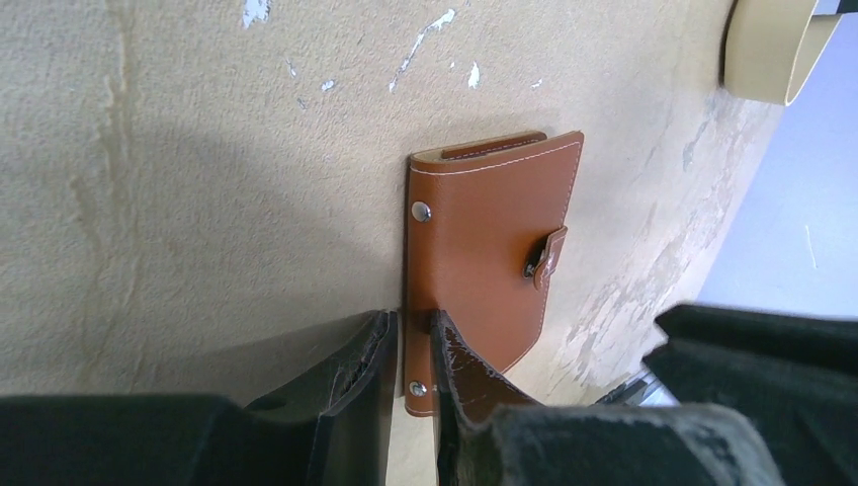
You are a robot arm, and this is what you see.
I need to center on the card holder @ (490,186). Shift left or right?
right
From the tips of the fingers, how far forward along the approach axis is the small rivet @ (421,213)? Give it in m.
0.017
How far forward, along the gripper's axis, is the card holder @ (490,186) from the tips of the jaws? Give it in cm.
3.0
